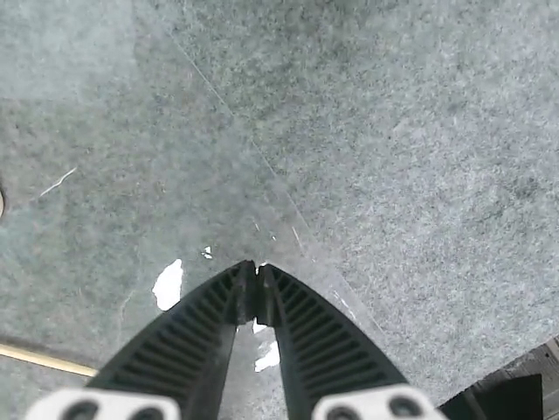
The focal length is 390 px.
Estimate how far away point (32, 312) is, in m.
0.246
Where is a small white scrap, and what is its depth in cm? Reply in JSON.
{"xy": [166, 289], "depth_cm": 24.3}
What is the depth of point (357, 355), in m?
0.090
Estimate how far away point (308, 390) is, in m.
0.083
